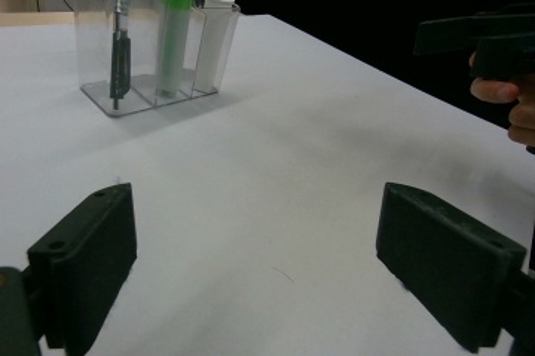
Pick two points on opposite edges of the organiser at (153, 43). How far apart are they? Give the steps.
Physical size ≈ 13.2 cm
Edges: (78, 58), (226, 58)
Size in pixels = 226 − 78 = 148 px
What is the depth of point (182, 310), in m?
0.160
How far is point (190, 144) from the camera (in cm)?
26.4
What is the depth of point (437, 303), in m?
0.078
